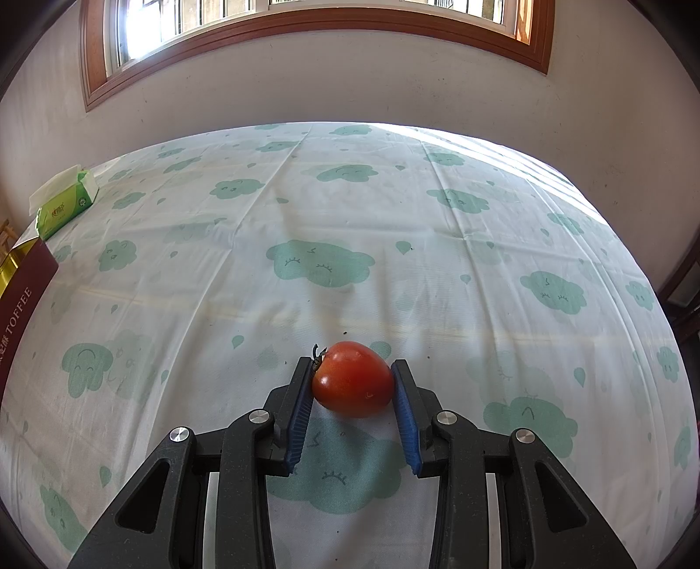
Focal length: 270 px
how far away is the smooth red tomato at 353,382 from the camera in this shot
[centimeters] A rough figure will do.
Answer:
About 10 cm from the camera.
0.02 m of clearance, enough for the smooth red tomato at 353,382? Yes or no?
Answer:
no
